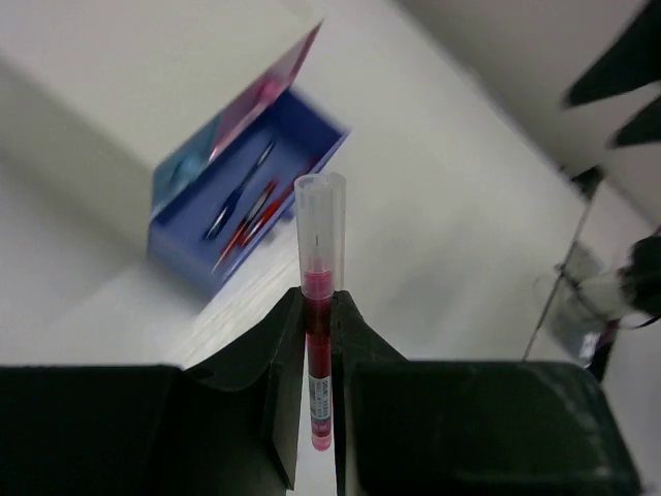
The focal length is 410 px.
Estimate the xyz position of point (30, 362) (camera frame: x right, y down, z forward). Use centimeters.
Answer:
(-24.2, 9.0, 31.8)

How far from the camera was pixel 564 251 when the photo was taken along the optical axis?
648 mm

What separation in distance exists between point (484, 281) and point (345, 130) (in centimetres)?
28.1

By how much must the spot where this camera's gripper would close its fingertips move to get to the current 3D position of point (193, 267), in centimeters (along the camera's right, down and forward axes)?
(-11.5, -0.2, 20.1)

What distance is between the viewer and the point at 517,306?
560mm

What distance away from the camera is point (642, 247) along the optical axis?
20.55 inches

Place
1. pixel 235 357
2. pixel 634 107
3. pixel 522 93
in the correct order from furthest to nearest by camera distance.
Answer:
pixel 522 93, pixel 634 107, pixel 235 357

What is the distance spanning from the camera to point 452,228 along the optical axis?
0.564m

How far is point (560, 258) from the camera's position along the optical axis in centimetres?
63.6

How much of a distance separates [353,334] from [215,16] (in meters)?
0.315

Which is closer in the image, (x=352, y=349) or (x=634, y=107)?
(x=352, y=349)

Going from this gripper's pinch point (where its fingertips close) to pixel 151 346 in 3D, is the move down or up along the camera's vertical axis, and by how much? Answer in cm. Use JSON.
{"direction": "down", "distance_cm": 6.9}

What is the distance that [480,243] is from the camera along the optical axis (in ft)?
1.889

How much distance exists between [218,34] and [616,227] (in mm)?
743

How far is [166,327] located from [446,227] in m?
0.377

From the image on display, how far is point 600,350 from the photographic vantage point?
59.7 centimetres

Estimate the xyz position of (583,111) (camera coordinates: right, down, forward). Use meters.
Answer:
(0.461, -0.254, 0.742)

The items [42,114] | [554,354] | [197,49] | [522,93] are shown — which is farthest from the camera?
[522,93]

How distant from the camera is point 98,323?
0.347 meters

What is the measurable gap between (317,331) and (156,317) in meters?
0.277

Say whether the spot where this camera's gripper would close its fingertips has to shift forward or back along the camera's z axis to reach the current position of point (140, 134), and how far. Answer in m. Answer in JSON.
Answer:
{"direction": "forward", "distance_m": 0.105}

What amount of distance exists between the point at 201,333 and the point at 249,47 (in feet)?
0.831

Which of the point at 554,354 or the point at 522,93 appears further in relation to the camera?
the point at 522,93

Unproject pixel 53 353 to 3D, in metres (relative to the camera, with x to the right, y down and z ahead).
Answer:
(-0.229, 0.086, 0.326)

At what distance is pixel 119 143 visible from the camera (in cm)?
24.8

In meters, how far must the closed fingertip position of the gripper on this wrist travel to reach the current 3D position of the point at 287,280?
0.289
